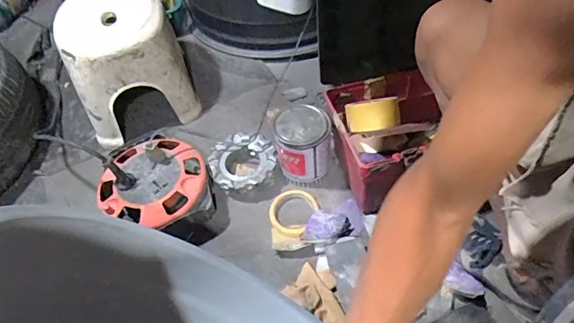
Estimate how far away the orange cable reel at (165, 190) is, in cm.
82.3
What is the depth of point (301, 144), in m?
0.75
